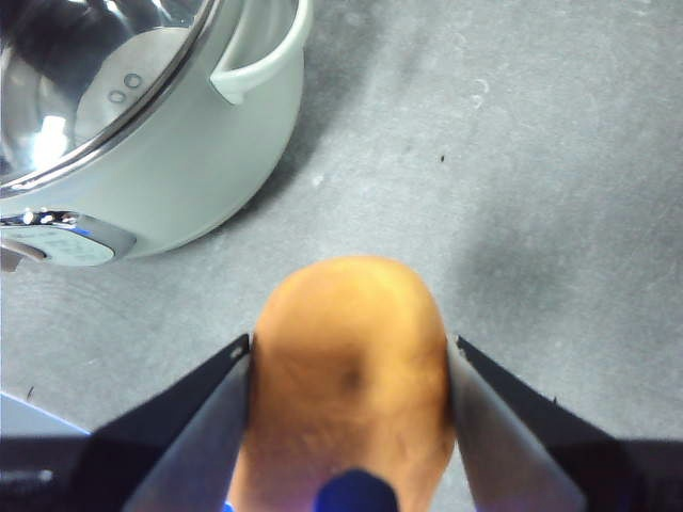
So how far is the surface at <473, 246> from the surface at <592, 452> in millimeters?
roughly 247 millimeters
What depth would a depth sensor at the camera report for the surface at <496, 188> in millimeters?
roughly 313 millimeters
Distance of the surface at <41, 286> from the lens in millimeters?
roughly 359 millimeters
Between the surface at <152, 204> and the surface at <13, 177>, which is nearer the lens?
the surface at <13, 177>
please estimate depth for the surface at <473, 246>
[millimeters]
roughly 308 millimeters
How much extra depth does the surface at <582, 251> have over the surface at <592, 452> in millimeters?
roughly 227 millimeters
